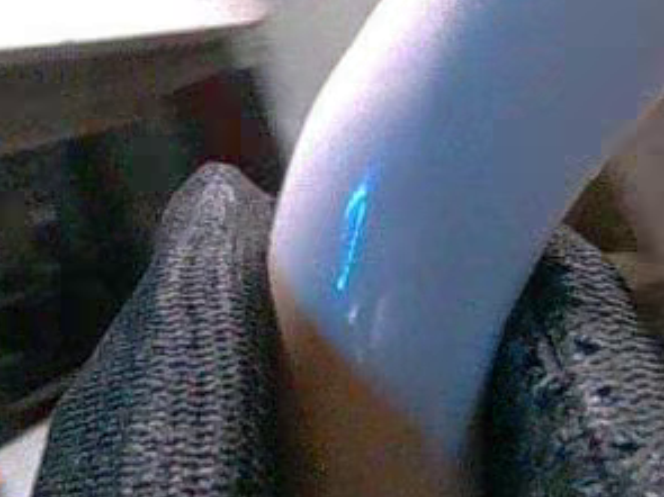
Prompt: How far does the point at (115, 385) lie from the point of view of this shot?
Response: 0.063 meters.

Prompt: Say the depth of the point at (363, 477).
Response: 0.074 meters.

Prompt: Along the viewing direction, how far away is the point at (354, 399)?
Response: 0.072 meters.

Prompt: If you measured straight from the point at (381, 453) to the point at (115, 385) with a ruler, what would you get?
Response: 0.022 meters.

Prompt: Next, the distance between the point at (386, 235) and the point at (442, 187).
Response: 0.005 meters.

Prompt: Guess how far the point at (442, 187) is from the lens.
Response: 0.068 meters.

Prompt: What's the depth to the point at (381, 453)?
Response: 0.073 meters.

